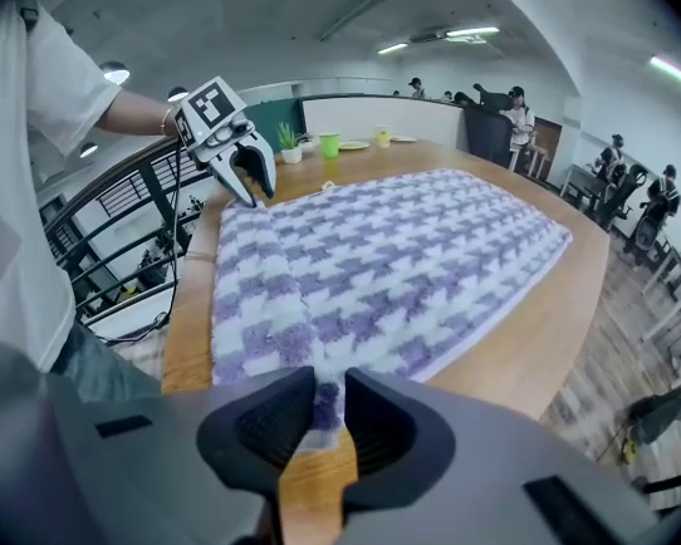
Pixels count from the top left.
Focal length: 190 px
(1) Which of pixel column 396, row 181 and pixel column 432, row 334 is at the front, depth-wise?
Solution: pixel column 432, row 334
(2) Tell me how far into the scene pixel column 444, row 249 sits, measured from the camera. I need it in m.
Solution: approx. 0.210 m
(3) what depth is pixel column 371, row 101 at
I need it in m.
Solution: approx. 0.739 m
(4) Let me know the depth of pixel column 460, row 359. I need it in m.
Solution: approx. 0.129 m
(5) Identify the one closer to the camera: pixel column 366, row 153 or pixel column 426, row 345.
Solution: pixel column 426, row 345
